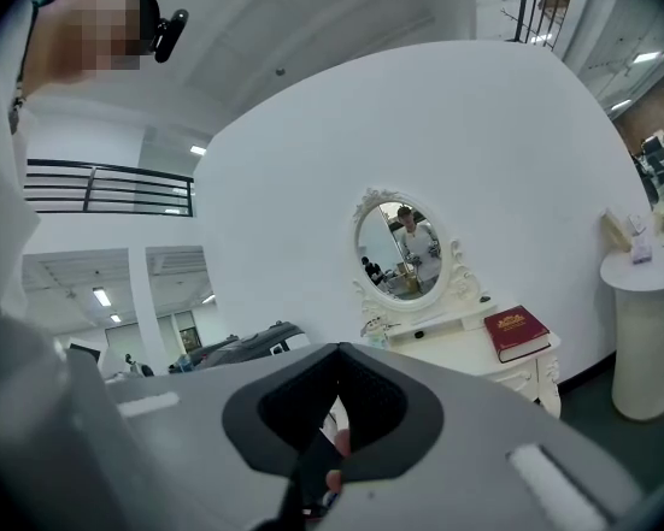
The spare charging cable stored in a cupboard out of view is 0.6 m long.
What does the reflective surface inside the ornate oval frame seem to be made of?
It seems to be made of mirrored glass.

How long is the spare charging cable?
The spare charging cable is 0.6 m long.

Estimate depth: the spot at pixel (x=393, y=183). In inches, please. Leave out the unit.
36

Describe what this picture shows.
A wide-angle view from a gripper shows a white vanity with an ornate oval mirror and a dark red book on top, set against a white wall in a large indoor space with an upper level.

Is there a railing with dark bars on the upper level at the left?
Yes, a dark railing runs along the upper level at the left.

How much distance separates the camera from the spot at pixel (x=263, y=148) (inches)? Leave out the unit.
54

